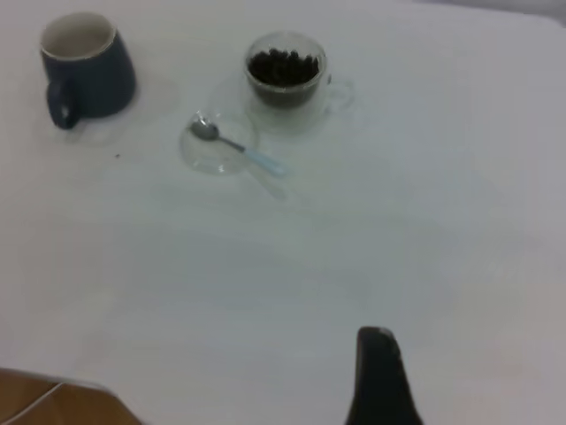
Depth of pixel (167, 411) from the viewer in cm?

44

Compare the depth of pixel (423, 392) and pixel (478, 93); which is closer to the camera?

pixel (423, 392)

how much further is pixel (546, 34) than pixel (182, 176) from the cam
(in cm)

12

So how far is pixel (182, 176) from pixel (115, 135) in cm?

10

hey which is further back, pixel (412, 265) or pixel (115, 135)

pixel (115, 135)

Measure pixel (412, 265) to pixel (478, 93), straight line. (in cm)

25

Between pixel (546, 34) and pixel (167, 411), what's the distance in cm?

64

